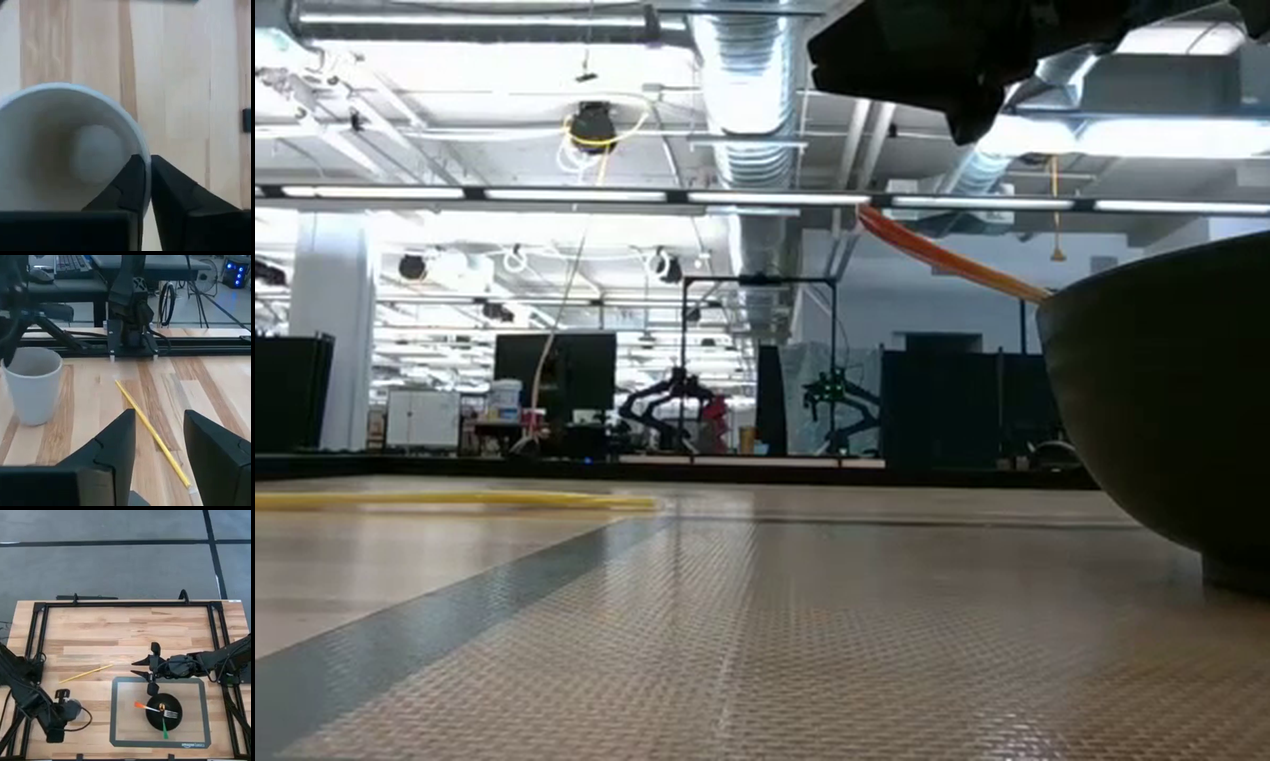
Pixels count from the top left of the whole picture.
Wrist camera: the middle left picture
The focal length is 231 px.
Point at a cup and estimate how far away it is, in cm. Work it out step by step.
Location: (35, 388)
Edge pixels: (31, 347), (31, 425)
Span in pixels = 425 - 347 = 78 px
True span ≈ 12.7 cm
Depth = focal length × true span / span in pixels = 231 × 12.7 / 78 = 37.6 cm
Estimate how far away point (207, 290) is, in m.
4.65
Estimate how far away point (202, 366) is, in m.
0.57
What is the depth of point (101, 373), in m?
0.52
